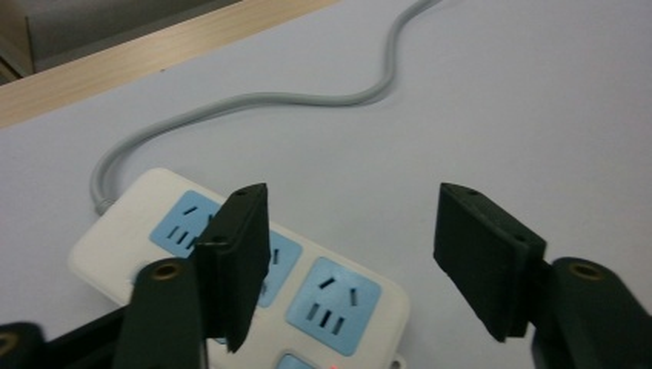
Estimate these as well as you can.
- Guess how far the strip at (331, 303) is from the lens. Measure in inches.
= 6.0
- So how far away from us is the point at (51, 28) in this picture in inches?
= 42.1
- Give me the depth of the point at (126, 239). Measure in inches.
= 6.8
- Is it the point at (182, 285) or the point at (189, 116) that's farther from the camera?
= point at (189, 116)
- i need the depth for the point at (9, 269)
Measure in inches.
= 7.8
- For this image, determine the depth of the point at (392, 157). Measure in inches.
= 9.1
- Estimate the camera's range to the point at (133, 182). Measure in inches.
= 9.0
